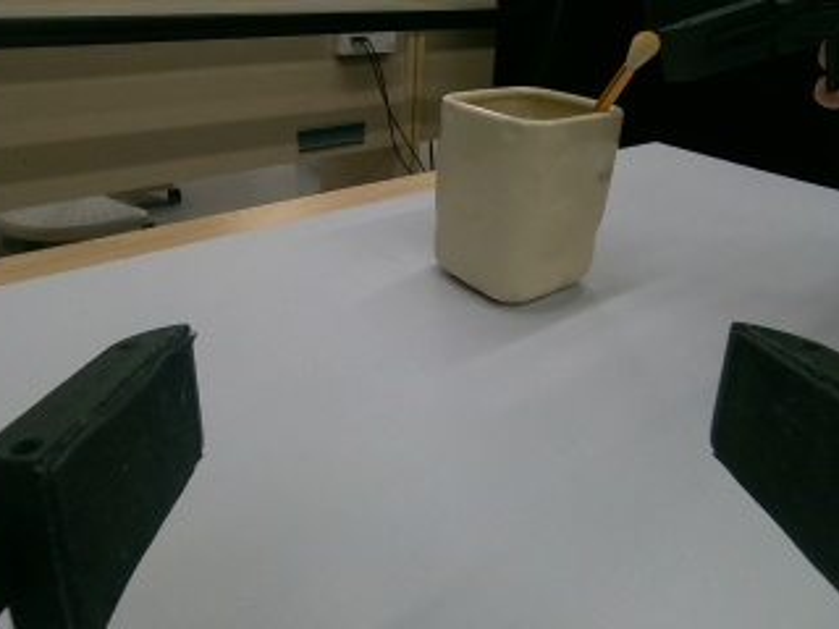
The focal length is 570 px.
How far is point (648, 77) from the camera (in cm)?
114.8
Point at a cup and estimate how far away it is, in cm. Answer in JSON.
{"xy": [530, 142], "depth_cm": 28.0}
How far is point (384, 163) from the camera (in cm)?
170.2
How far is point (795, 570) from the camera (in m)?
0.190
